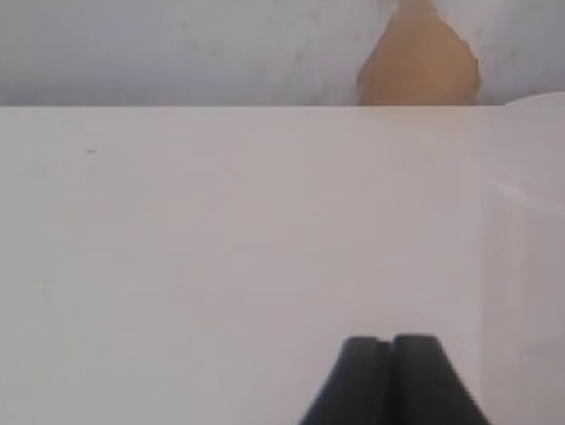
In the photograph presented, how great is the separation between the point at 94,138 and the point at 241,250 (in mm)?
190

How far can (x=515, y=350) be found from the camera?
0.992 ft

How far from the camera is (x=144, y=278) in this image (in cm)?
44.0

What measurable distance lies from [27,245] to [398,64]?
29.4 cm

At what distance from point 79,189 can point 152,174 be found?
45mm

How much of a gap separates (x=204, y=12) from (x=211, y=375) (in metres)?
0.320

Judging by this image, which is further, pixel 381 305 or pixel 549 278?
pixel 381 305

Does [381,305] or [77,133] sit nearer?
[381,305]

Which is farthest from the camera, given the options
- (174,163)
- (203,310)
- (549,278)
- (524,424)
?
(174,163)

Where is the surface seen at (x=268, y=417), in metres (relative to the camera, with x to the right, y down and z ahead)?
(-0.005, 0.084, 0.348)

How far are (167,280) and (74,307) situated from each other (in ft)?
0.152

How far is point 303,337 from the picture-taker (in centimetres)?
39.1

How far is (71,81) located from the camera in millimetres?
643

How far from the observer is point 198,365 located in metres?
0.379

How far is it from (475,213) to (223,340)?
0.178 meters

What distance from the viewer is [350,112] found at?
0.623 metres

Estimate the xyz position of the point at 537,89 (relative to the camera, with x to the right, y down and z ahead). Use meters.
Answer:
(0.196, -0.094, 0.614)

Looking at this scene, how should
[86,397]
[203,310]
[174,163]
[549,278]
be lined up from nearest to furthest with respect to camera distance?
[549,278], [86,397], [203,310], [174,163]

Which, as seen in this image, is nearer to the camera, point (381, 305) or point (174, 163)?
point (381, 305)

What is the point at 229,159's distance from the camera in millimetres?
559

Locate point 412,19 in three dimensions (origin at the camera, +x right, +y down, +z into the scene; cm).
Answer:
(9.5, -14.2, 59.3)

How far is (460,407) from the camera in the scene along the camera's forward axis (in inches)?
3.68

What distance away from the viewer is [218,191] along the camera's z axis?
20.45 inches
